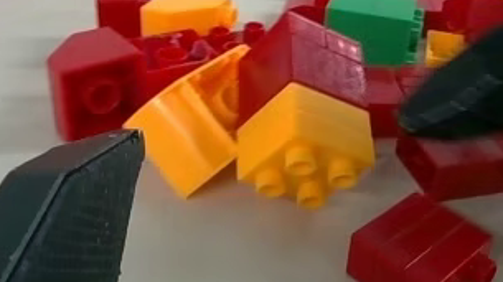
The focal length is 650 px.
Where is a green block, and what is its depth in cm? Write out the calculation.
Position in the image: (381, 22)
Edges: (325, 19), (419, 34)
Size in the image = sqrt((419 - 325)**2 + (34 - 19)**2) = 95 px
Actual size ~ 4.4 cm
Distance from the camera = focal length * actual size / size in the image = 650 * 4.4 / 95 = 30.1 cm
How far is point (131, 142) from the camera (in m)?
0.10
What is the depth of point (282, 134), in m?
0.20
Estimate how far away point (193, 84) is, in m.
0.23
